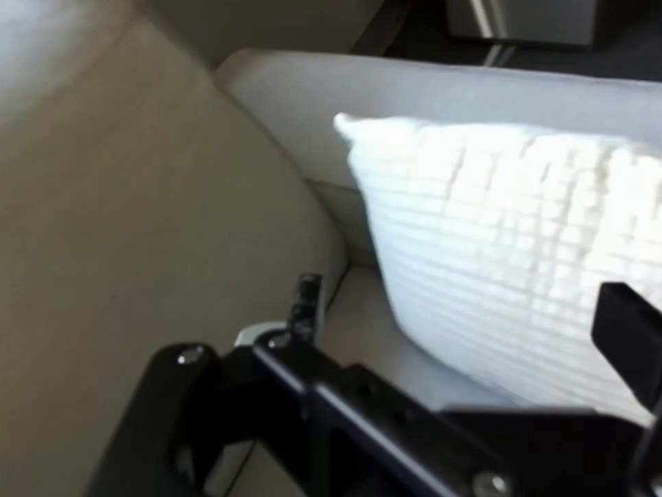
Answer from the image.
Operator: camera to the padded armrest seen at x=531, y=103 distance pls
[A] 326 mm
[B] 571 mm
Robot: [B]
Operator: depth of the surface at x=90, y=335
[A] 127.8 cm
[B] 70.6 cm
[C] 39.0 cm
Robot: [C]
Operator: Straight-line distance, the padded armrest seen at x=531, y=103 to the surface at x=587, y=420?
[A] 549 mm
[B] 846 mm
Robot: [A]
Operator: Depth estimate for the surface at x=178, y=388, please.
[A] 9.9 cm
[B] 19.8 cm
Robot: [A]
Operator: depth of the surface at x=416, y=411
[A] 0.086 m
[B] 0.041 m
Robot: [A]
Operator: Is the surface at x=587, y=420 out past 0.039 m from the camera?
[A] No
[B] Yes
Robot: [B]
